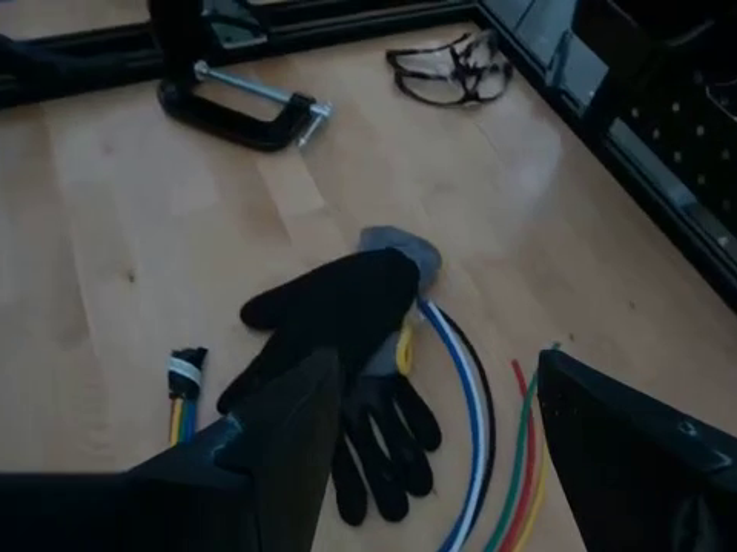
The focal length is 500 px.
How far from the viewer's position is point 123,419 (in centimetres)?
35.5

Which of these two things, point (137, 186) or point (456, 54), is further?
point (456, 54)

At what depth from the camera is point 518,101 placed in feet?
1.897

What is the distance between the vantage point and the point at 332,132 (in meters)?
0.525

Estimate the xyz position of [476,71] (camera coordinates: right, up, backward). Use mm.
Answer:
(129, 243, -589)

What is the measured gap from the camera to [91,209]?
44.8 cm

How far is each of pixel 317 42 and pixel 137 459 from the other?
19.12 inches

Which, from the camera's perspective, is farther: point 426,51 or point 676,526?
point 426,51

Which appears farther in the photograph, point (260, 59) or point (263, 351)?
point (260, 59)

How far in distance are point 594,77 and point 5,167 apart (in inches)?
24.12

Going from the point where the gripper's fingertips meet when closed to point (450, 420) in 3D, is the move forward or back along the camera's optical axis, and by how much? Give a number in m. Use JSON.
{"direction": "forward", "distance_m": 0.263}

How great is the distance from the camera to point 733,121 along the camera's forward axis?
412 millimetres

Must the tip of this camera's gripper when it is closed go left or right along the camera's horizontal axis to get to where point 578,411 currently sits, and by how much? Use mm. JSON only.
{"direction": "right", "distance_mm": 21}

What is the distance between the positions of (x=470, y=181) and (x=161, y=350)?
1.062 ft

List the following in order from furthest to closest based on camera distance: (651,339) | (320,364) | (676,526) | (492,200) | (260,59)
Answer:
(260,59), (492,200), (651,339), (320,364), (676,526)

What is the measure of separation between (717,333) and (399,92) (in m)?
0.403

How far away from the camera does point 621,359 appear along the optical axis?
0.410 meters

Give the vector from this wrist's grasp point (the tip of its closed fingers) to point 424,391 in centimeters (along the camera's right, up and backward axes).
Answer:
(2.8, -7.0, -27.3)

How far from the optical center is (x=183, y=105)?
0.508 meters

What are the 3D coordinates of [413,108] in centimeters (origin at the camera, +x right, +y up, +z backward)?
(5.1, 18.7, -55.7)

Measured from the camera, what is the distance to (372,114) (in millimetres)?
545

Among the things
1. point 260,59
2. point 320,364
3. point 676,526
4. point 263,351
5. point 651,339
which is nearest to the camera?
point 676,526

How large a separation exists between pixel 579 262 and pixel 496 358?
5.36 inches

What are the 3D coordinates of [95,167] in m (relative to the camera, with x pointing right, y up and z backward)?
(-0.253, 0.101, -0.474)

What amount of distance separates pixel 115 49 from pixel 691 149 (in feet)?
1.952

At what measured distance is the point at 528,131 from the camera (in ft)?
1.816

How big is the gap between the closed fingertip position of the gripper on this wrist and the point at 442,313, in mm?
314
